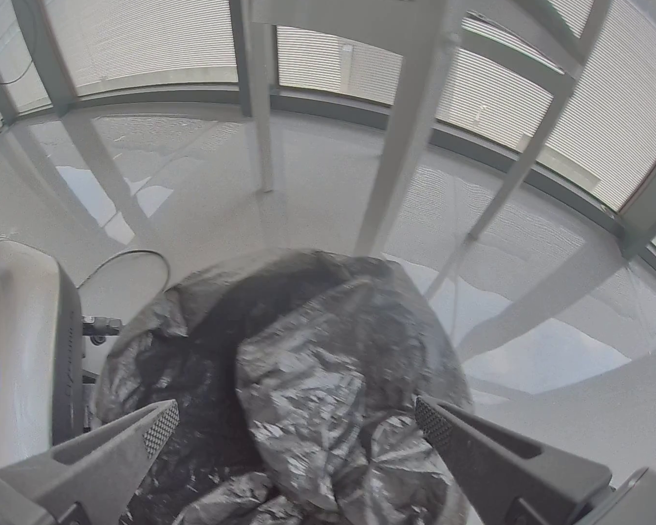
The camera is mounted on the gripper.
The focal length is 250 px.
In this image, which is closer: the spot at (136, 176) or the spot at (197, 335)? the spot at (197, 335)
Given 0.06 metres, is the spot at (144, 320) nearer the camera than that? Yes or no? no
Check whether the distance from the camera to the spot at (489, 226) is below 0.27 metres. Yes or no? no
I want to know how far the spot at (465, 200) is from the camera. 0.631 metres
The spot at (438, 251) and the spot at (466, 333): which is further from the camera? the spot at (438, 251)
